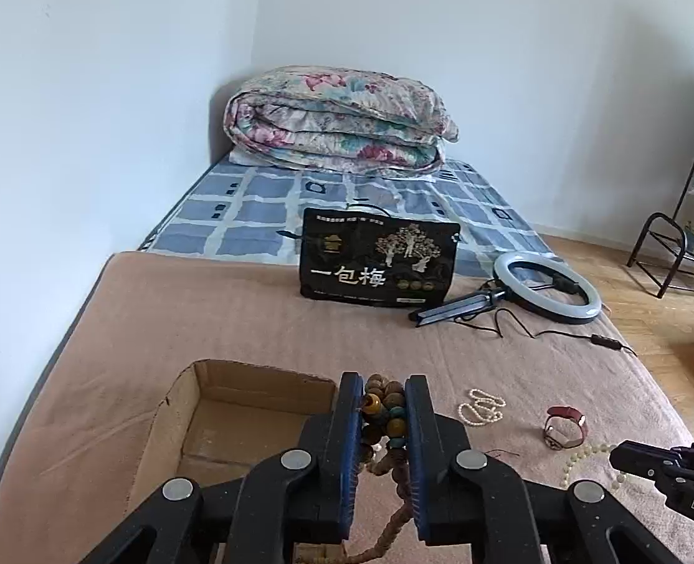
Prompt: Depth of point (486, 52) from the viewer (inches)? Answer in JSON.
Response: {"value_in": 54.9}

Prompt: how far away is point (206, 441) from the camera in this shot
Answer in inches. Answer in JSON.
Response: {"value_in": 14.4}

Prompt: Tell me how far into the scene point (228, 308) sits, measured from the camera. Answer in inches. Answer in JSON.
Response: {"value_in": 22.2}

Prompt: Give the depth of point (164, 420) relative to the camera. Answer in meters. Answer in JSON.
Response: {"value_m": 0.331}

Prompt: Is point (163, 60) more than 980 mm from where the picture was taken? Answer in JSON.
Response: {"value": false}

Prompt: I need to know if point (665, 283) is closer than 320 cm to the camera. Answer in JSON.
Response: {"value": true}

